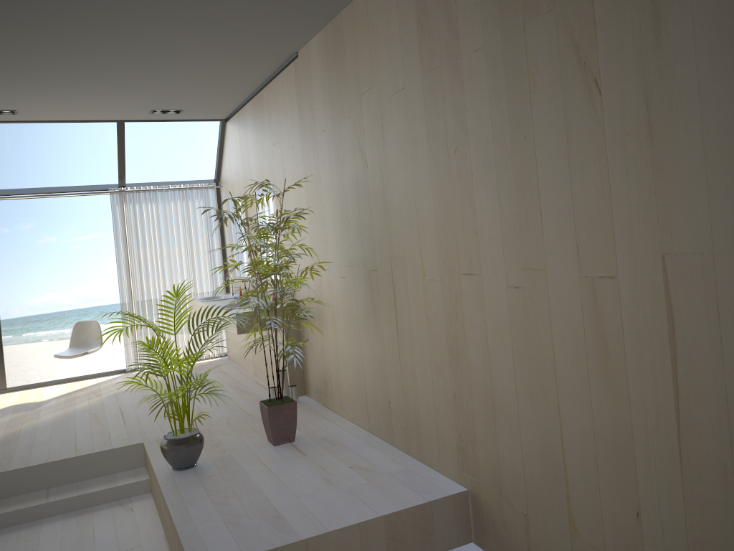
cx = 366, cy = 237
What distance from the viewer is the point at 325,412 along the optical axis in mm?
4810

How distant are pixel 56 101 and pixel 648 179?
5.26 metres

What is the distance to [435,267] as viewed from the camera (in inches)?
129

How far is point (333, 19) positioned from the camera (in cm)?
419

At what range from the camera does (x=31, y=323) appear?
15.9 metres

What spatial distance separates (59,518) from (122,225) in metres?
3.84

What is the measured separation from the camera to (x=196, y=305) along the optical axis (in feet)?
22.5

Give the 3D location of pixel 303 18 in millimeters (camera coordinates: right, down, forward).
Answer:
(-413, -1426, 4133)

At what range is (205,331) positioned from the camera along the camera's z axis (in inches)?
296

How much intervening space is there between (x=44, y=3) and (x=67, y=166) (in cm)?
1420

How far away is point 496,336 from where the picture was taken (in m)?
2.85

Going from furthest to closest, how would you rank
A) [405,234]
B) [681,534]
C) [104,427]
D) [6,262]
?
[6,262] > [104,427] > [405,234] > [681,534]

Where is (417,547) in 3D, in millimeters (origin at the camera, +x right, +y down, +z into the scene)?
(242, 1483, 3042)

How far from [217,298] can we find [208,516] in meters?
4.11

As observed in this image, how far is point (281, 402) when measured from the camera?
13.7 feet

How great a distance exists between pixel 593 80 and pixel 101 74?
406cm

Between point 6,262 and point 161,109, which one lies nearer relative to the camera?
point 161,109

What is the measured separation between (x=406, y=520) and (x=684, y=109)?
2.20 m

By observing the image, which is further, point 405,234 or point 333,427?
point 333,427

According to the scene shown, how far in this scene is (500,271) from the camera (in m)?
2.78

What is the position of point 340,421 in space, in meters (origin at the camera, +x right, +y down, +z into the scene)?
(-0.19, 1.32, 4.55)

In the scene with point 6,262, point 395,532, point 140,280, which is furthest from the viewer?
point 6,262

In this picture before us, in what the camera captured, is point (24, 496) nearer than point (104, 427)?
Yes
